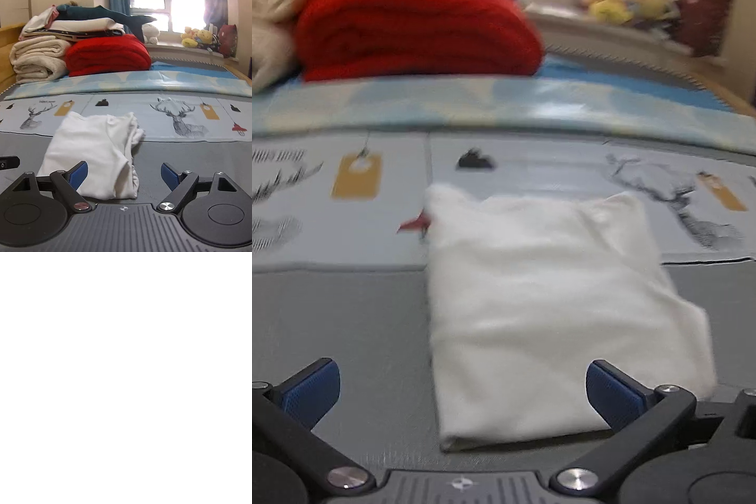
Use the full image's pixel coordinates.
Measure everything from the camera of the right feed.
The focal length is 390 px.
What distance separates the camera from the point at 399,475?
5.8 cm

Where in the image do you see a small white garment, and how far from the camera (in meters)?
(544, 306), 0.296 meters

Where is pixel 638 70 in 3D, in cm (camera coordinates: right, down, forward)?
(48.4, -63.9, 122.4)

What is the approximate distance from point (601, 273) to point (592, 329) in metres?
0.06

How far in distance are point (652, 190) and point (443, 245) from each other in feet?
1.25

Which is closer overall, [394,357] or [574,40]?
[394,357]

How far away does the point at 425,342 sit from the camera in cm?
30.7

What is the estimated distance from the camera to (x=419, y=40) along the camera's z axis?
748 millimetres

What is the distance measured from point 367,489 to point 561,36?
1467 mm

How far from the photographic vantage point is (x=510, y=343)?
27.4cm

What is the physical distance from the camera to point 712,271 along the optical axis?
443 millimetres

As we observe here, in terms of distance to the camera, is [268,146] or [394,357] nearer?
[394,357]

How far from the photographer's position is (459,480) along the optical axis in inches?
2.31

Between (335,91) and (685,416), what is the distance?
81.7 centimetres

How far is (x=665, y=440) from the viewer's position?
75 millimetres

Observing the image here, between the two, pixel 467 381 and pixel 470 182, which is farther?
pixel 470 182

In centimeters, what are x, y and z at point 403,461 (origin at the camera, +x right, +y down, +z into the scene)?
(-6.5, 14.0, 22.8)

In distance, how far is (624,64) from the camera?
1.25 meters
